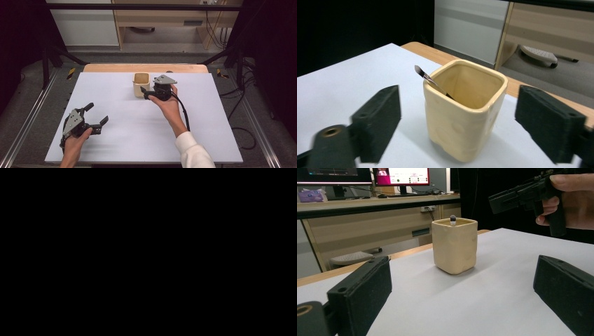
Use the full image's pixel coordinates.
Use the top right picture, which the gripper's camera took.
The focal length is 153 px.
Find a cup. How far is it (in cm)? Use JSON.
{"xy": [465, 112], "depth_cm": 14.3}
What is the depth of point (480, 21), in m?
1.327
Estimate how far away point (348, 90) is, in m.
0.323
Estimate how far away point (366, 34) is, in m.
1.111
